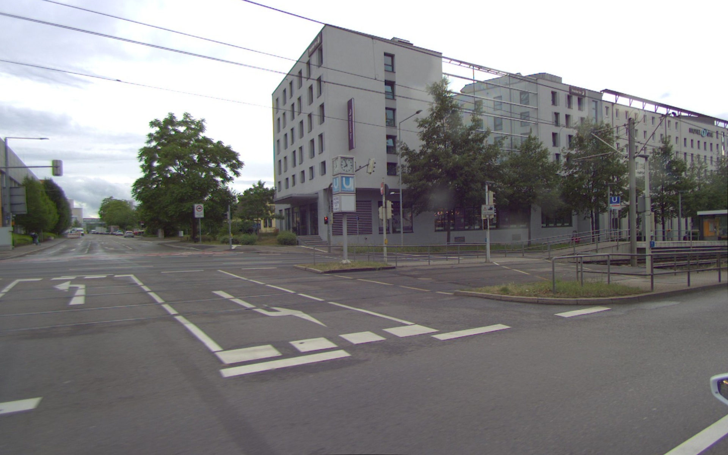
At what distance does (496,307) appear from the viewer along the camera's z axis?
24.7 feet

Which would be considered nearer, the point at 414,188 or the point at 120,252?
the point at 120,252

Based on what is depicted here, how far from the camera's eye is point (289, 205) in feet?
160

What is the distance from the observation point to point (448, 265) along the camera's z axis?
16.7 meters

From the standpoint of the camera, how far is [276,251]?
26696 mm

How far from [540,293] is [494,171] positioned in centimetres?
3063

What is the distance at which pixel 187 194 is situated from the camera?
44.6m

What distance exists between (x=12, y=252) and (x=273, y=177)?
32.3 meters

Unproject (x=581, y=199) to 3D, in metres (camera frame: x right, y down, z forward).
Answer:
(28.82, -3.96, 50.13)

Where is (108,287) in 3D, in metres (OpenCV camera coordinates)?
(-7.17, 1.52, 10.36)

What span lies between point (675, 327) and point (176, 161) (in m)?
43.6

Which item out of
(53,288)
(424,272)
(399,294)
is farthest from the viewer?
(424,272)

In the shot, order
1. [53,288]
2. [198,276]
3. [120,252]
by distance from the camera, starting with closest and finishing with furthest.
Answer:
[53,288] → [198,276] → [120,252]

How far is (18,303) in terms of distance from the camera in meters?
7.73

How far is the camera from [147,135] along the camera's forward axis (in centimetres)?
4241

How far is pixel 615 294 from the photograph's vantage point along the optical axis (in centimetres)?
810

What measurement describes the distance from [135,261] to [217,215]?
25.2m

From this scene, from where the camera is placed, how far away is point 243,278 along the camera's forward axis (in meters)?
12.0

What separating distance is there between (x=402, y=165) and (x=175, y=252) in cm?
2461

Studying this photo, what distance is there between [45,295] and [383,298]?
803 cm

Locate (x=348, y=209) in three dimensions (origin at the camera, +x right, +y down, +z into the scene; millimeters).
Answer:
(-819, -857, 16392)

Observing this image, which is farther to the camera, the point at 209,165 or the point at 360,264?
the point at 209,165

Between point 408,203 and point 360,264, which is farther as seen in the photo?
point 408,203
